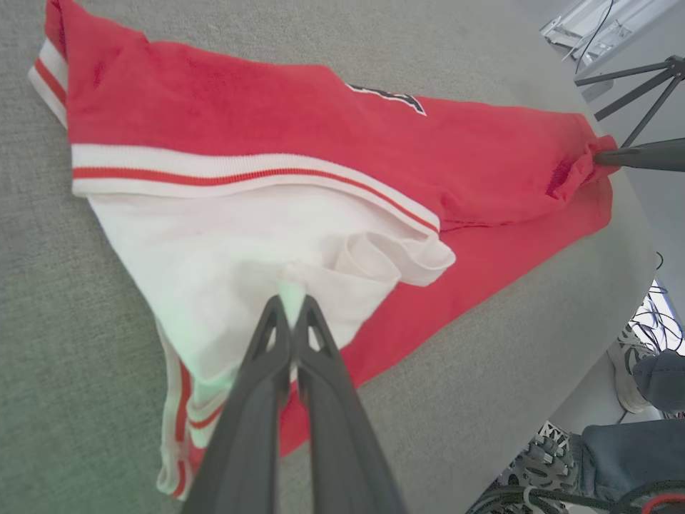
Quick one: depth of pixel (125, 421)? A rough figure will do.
114 mm
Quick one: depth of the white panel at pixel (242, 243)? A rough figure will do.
127 mm
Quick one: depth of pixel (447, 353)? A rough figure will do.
210 mm
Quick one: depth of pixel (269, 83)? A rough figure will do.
154 mm
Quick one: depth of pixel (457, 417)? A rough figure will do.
206 mm
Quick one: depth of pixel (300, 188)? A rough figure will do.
153 mm
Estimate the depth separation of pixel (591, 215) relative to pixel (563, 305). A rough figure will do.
49 mm
